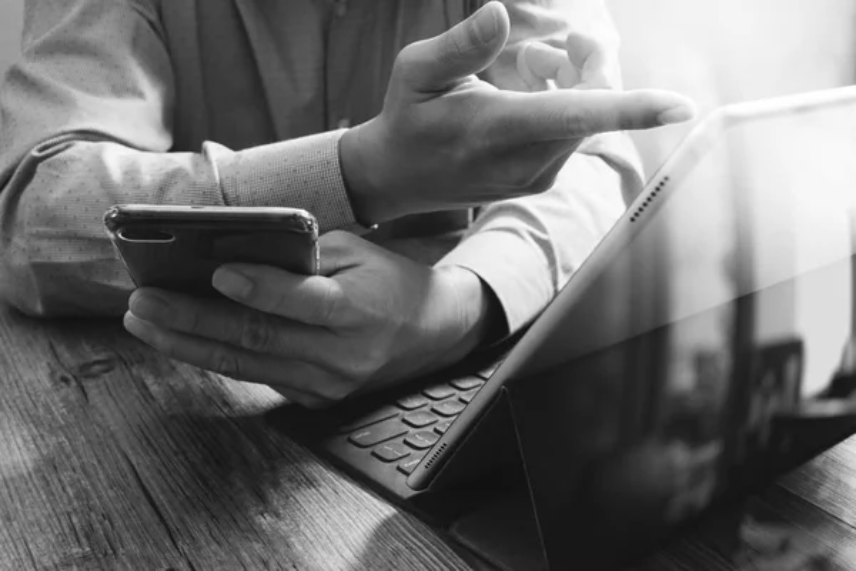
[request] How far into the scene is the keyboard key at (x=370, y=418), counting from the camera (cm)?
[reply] Its depth is about 47.9 cm.
